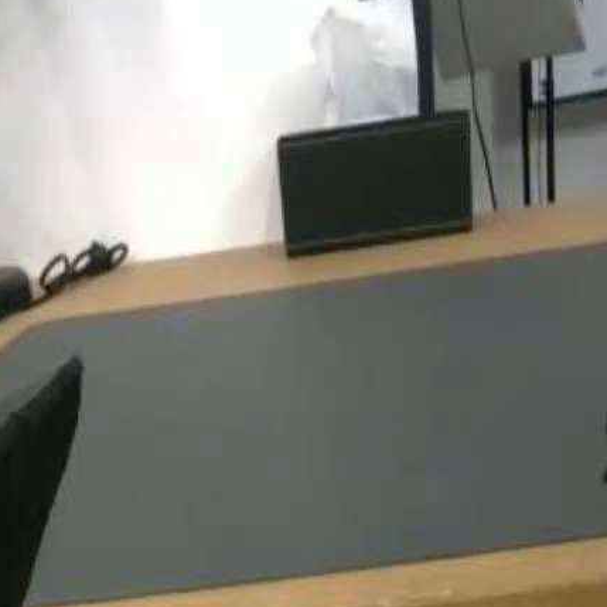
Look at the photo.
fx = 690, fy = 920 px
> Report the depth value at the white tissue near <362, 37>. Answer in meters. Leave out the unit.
0.748
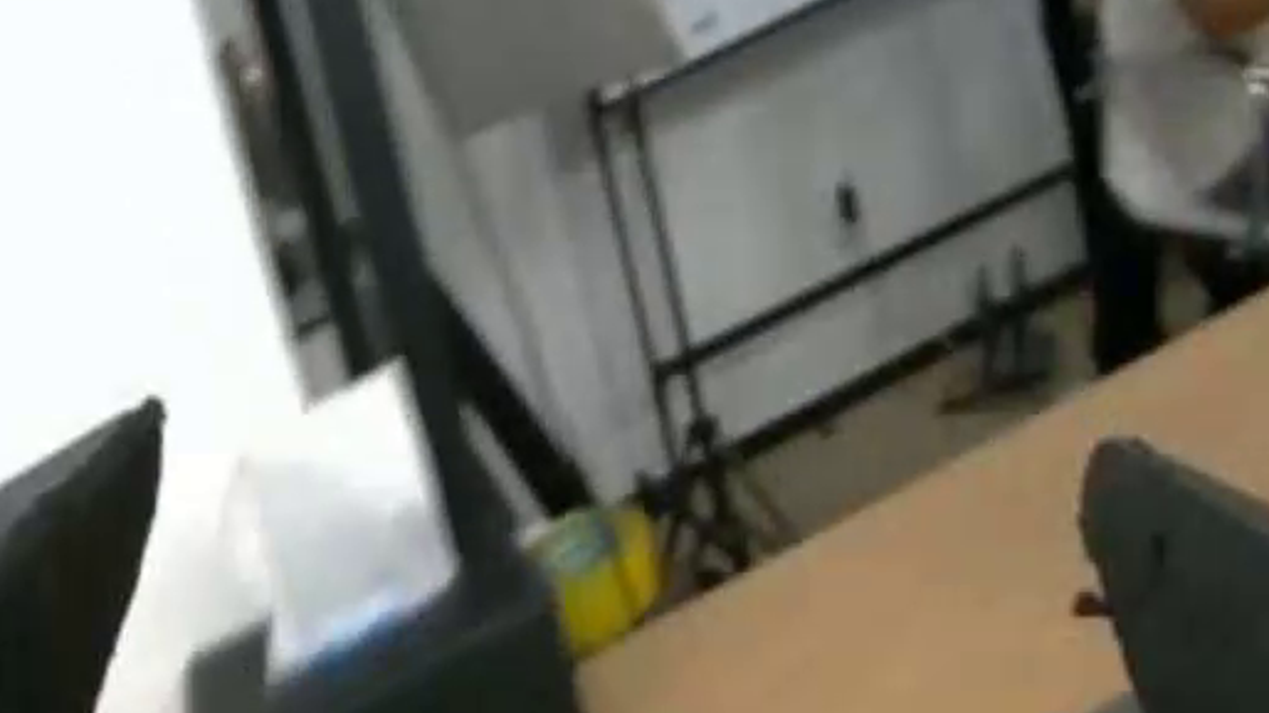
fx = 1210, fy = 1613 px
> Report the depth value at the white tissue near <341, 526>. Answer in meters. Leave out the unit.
0.658
